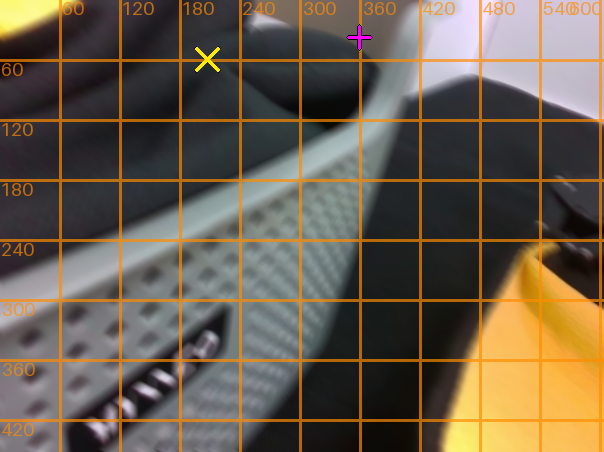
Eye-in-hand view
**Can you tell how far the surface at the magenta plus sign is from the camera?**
0.284 metres

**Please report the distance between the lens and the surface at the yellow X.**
0.162 metres

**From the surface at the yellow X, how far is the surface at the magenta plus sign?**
0.140 metres

